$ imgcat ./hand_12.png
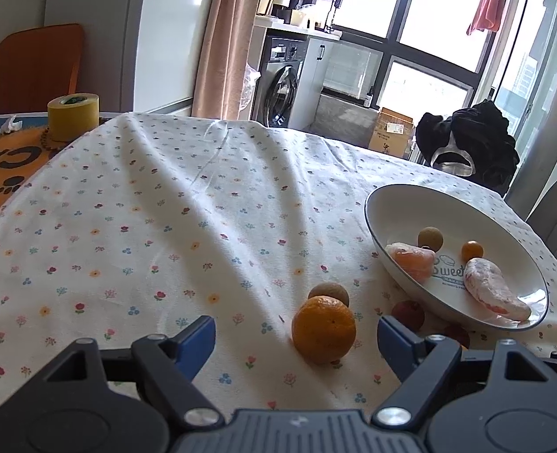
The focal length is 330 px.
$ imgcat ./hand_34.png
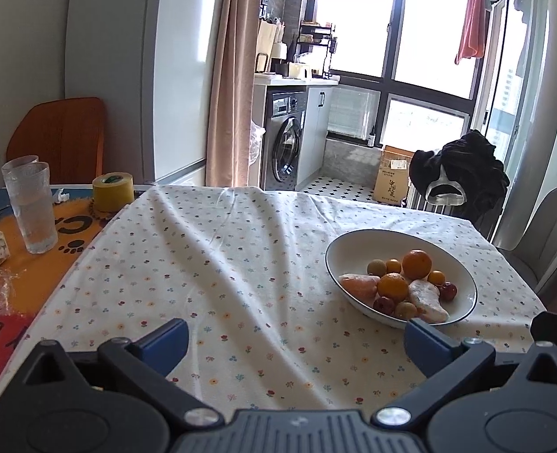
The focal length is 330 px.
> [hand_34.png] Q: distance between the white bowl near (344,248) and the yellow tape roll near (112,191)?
40.5 cm
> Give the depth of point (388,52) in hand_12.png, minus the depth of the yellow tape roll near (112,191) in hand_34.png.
182.4 cm
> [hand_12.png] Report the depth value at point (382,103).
263.0 cm
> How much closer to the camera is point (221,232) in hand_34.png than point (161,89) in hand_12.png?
43.6 cm
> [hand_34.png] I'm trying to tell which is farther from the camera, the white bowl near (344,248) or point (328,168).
Point (328,168)
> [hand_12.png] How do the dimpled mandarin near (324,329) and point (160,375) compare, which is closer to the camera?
Point (160,375)
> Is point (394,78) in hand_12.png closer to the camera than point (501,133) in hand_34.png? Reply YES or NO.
NO
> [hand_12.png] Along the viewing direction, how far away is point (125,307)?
18.9 cm
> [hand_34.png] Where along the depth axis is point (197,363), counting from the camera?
28.4 cm
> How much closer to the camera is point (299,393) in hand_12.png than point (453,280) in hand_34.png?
23.6 cm
